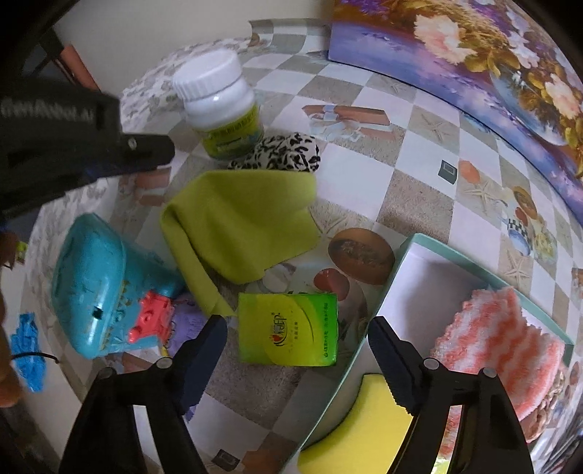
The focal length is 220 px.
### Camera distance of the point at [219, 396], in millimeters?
Approximately 141 millimeters

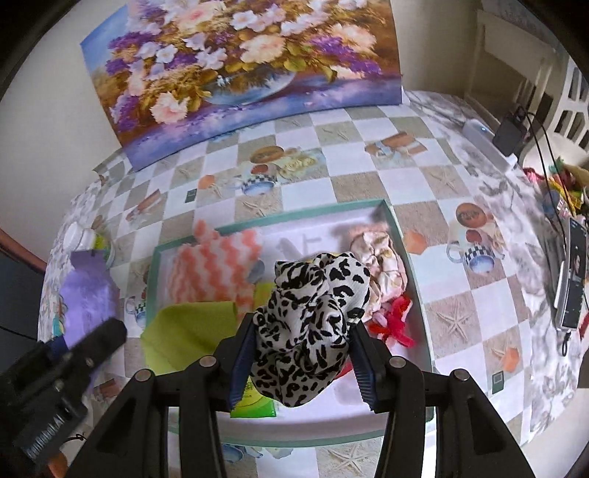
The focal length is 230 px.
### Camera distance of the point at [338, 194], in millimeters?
Approximately 270 millimeters

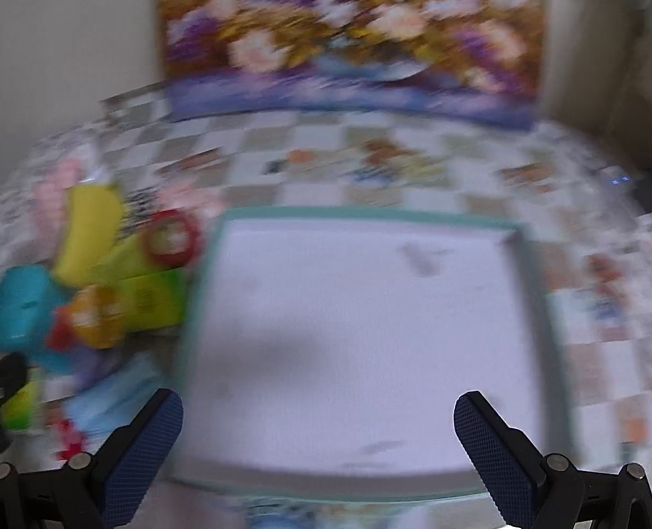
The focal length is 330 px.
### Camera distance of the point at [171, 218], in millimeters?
Approximately 272 millimeters

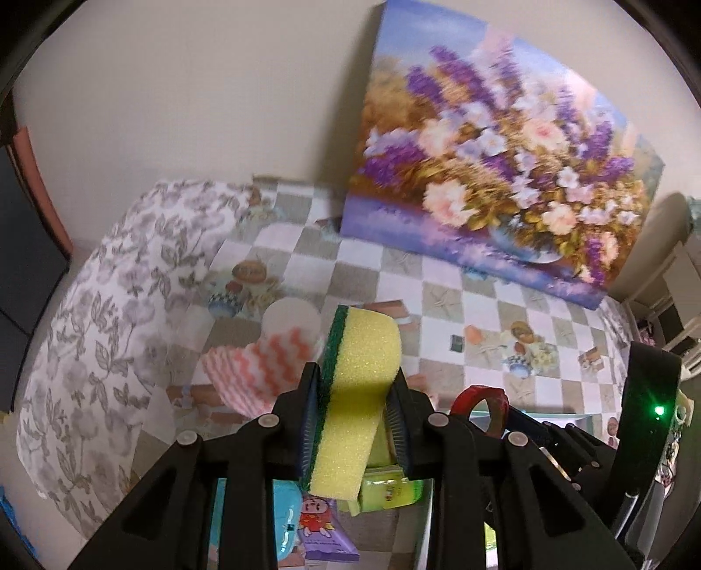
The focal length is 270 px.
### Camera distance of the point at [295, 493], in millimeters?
Approximately 162 millimeters

